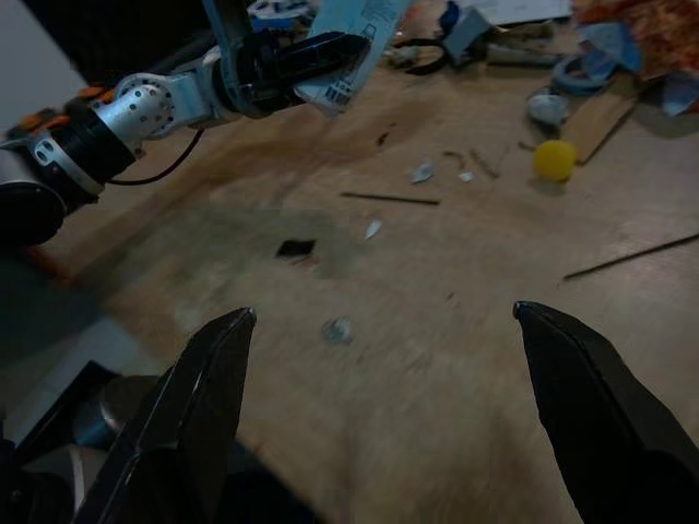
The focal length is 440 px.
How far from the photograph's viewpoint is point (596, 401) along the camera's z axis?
7.4 centimetres

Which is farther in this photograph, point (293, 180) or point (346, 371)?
point (293, 180)

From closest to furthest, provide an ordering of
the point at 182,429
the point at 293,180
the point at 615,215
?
1. the point at 182,429
2. the point at 615,215
3. the point at 293,180

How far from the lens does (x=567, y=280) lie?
280 mm

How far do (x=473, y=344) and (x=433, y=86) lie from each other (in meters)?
0.382

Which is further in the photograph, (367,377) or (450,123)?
(450,123)

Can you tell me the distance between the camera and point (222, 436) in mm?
81

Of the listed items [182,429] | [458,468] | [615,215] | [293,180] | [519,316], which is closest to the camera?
[182,429]

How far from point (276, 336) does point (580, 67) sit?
0.369 m

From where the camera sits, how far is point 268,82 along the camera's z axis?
33.8cm

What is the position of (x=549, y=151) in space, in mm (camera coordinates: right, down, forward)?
(156, -82, 343)

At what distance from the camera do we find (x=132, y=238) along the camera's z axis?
46.5cm

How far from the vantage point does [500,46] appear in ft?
1.619

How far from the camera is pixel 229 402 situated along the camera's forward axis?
0.288ft

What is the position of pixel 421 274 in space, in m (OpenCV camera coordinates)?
(0.051, 0.013, 0.314)

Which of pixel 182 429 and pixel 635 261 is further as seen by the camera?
pixel 635 261

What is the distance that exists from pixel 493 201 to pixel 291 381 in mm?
212

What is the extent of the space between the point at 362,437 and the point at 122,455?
0.187 metres

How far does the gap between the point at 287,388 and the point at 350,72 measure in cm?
22.7

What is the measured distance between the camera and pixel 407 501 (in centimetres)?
20.6

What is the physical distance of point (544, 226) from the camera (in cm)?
32.0

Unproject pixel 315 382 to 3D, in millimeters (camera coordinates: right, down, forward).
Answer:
(-21, 76, 266)

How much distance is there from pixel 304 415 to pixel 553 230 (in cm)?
21.3
